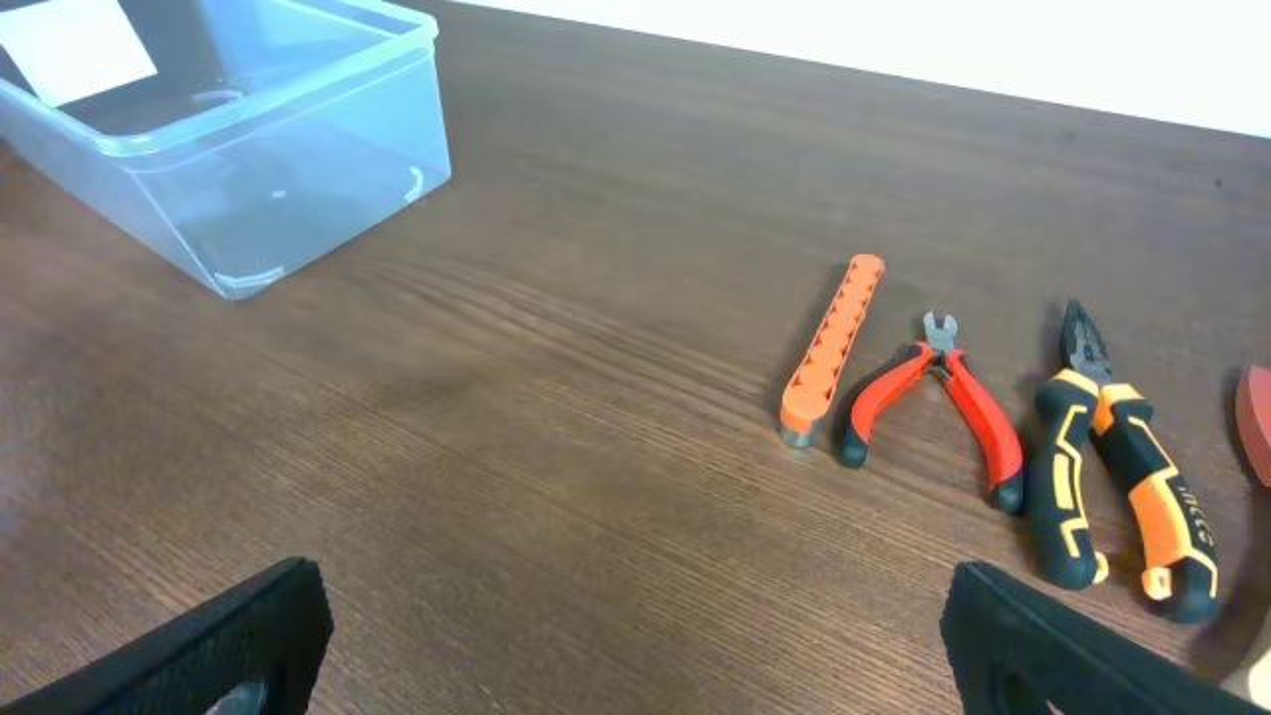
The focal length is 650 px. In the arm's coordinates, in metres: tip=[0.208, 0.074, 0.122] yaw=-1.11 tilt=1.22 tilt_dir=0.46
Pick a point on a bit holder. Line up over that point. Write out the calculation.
Bit holder: at (831, 348)
Spot straight below the gripper: below the image
Offset right in the image: about 0.089 m
Offset up in the image: about 0.165 m
Image right, in the arm's axes = (cos(yaw), sin(yaw)) = (cos(-1.11), sin(-1.11)) = (0.445, -0.896)
Image up, in the arm's axes = (-sin(yaw), cos(yaw)) = (0.896, 0.445)
Move = offset right * image right + offset up * image up = 0.089 * (0.445, -0.896) + 0.165 * (0.896, 0.445) = (0.187, -0.006) m
Target = tip + move = (0.208, 0.074) + (0.187, -0.006) = (0.395, 0.068) m
Length of the move = sqrt(0.187^2 + (-0.006)^2) = 0.187 m
Lined up already (within 0.02 m)? 0.187 >= 0.02, so no
